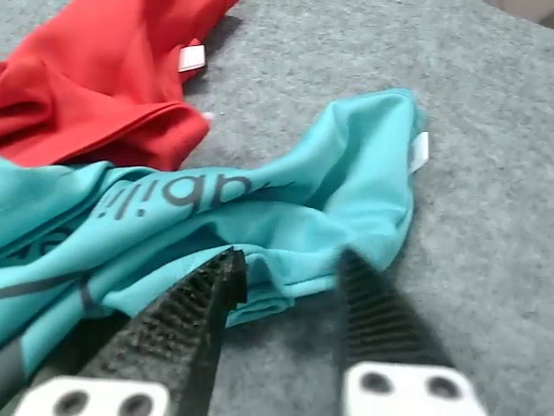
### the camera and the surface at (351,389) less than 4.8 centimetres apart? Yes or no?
No

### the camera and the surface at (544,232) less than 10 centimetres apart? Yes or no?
No

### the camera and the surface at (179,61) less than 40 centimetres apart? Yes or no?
Yes

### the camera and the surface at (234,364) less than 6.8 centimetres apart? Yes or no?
No

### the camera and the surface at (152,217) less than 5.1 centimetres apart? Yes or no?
No

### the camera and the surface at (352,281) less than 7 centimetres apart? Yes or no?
No

